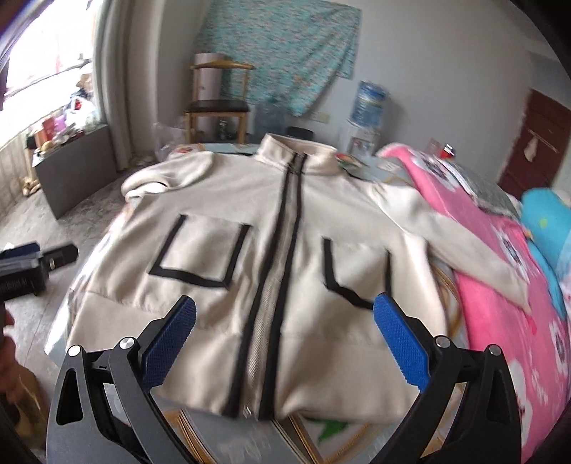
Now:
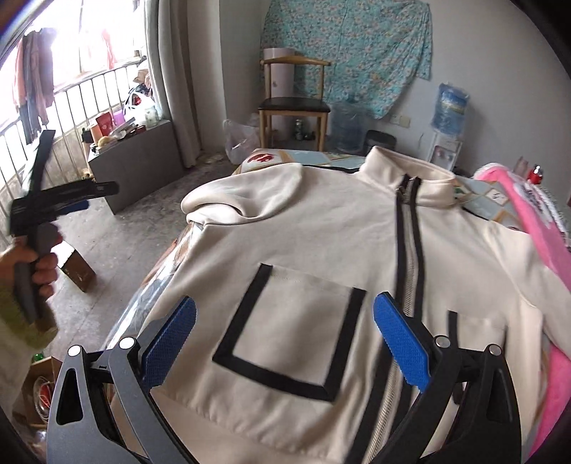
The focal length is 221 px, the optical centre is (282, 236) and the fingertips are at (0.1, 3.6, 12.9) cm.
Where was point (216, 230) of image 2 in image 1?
[149, 197]
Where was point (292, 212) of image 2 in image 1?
[203, 183]
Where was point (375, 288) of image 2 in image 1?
[259, 223]
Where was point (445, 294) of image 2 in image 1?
[321, 227]
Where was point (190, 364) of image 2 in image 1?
[132, 278]
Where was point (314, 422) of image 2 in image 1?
[216, 302]
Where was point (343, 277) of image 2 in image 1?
[236, 218]
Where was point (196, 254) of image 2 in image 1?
[136, 213]
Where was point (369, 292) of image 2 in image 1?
[254, 226]
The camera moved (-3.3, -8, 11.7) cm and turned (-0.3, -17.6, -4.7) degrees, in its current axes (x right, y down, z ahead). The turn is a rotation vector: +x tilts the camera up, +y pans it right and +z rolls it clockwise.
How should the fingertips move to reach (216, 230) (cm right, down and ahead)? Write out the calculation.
In image 1: (149, 197)
Lens distortion: too large to triangulate
Estimated depth ≈ 27.5 cm
Right of the camera ≈ -8.5 cm
Down from the camera ≈ -0.8 cm
From the fingertips = (right, down, depth) − fingertips = (-8.5, -0.8, 27.5) − (0.1, 3.6, 12.9) = (-8.6, -4.4, 14.6) cm
Between the fingers? no
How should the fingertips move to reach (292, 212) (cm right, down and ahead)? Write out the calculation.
In image 1: (203, 183)
Lens distortion: too large to triangulate
Estimated depth ≈ 31.0 cm
Right of the camera = (x − centre x) × depth / focal length = (292 − 282) × 31.0 / 221 = 1.4 cm
Down from the camera = (y − centre y) × depth / focal length = (212 − 236) × 31.0 / 221 = -3.4 cm
From the fingertips = (right, down, depth) − fingertips = (1.4, -3.4, 31.0) − (0.1, 3.6, 12.9) = (1.3, -7.0, 18.1) cm
Between the fingers? no
